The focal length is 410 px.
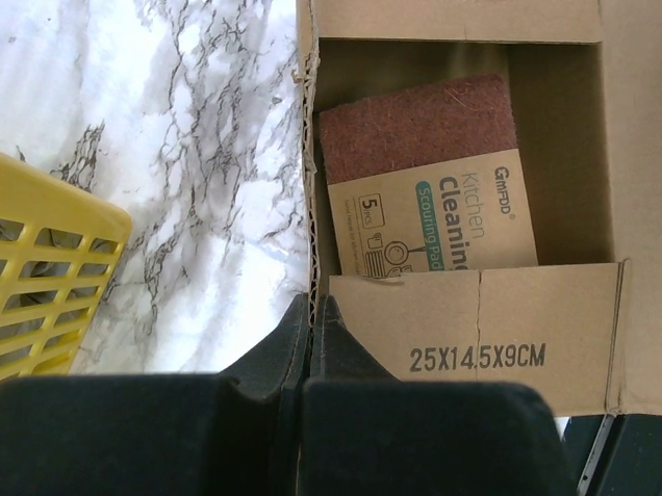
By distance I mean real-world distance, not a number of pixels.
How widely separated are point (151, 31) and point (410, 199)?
0.215 m

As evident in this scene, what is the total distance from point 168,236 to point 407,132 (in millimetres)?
171

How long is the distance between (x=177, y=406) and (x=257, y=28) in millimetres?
299

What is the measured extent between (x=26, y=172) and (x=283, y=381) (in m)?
0.141

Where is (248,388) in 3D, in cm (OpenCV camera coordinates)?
(-1.4, 2.4, 6.9)

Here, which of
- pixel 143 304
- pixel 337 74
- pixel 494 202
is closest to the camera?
pixel 494 202

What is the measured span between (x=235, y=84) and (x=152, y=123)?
6.2cm

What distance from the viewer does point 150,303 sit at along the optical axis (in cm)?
27.4

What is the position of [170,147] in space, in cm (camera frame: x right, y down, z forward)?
(-10.9, -6.8, 27.6)

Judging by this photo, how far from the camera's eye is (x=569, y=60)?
20.2 centimetres

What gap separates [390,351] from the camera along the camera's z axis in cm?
17.9

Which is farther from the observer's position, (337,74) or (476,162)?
(337,74)

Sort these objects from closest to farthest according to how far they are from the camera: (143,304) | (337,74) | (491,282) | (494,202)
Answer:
(491,282)
(494,202)
(337,74)
(143,304)

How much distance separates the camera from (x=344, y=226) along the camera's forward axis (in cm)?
21.8

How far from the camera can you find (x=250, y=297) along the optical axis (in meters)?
0.276

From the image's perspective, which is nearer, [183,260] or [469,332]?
[469,332]

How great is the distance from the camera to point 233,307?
27.6cm

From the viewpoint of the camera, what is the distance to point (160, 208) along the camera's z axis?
0.903 feet

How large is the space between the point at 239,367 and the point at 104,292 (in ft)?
0.763

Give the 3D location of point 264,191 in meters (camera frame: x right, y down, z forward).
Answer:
(-0.045, -0.038, 0.278)

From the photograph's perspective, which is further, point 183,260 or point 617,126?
point 183,260

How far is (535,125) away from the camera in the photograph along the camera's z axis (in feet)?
0.747

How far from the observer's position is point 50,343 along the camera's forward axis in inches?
8.79
